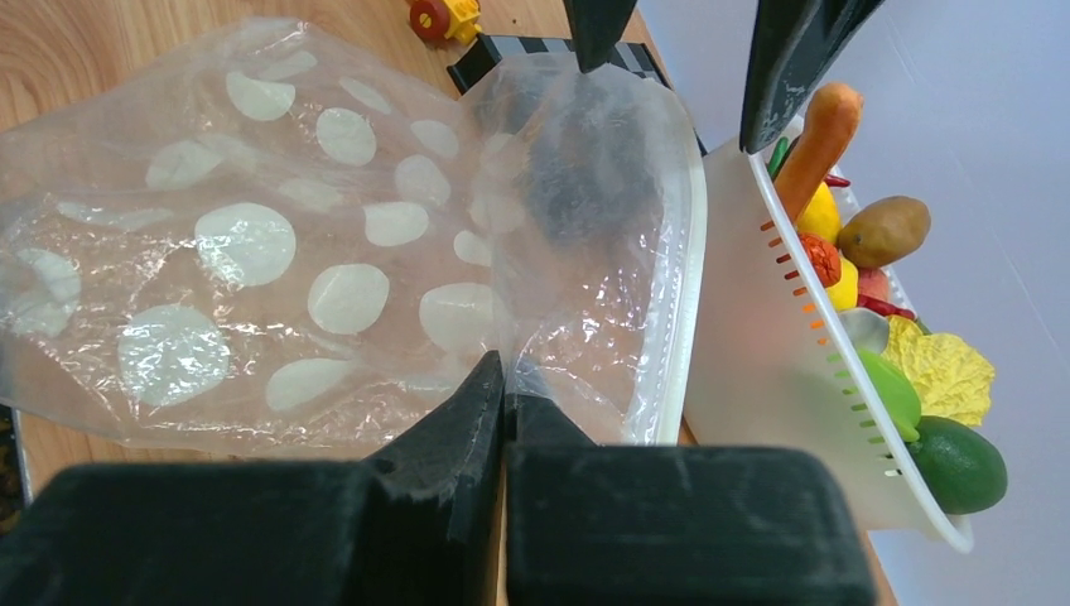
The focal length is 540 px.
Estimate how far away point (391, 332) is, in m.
0.23
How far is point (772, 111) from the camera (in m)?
0.16
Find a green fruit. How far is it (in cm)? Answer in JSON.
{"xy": [957, 457], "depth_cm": 36.1}
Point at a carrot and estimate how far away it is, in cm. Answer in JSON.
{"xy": [834, 110], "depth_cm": 30.3}
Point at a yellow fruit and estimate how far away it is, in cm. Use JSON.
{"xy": [827, 221], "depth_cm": 49.1}
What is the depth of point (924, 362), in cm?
42.3
